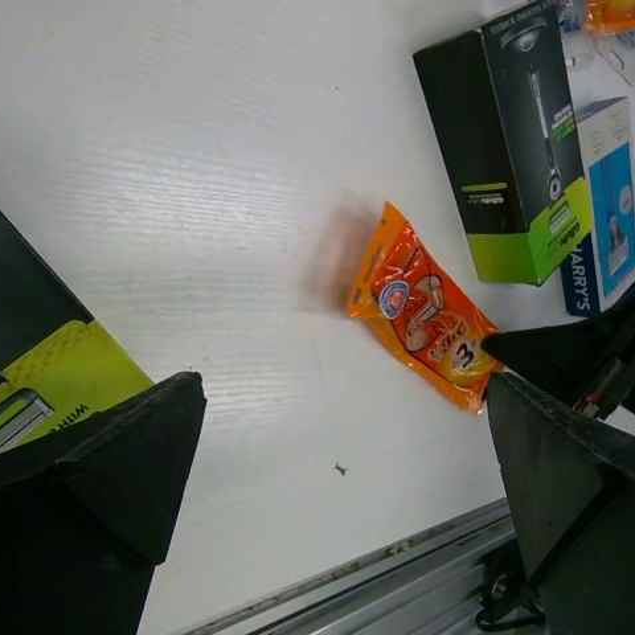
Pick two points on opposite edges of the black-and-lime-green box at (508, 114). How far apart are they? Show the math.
Physical span: about 17.8 cm
Opposite edges: (483, 25), (553, 269)
Apparent span = sqrt((553 - 483)^2 + (269 - 25)^2) = 254 px
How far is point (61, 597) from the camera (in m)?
0.08
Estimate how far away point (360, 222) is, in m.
0.34
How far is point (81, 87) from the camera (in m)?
0.22
